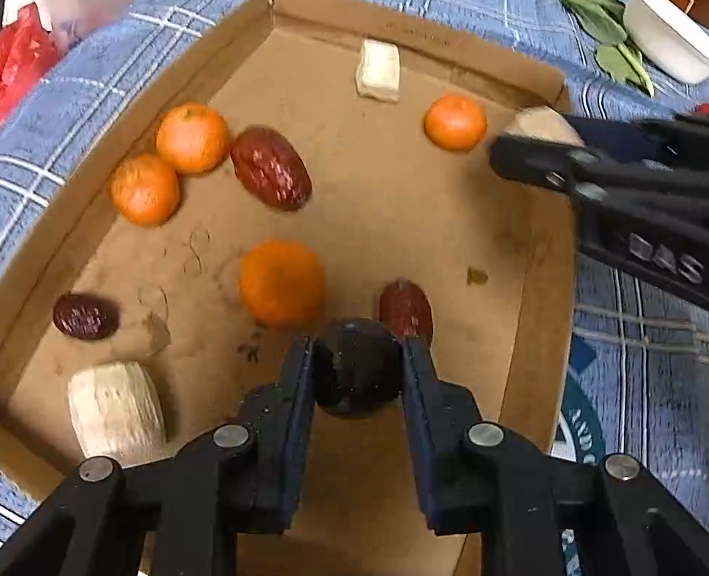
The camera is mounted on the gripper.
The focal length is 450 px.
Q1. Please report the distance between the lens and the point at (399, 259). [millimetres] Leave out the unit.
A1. 203

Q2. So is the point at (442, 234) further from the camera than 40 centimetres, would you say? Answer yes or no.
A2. no

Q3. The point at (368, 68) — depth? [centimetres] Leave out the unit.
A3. 22.6

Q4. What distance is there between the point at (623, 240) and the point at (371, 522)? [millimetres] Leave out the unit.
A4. 128

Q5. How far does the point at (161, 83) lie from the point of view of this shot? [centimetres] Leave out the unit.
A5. 19.1

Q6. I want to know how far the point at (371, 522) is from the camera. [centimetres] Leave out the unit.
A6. 15.3

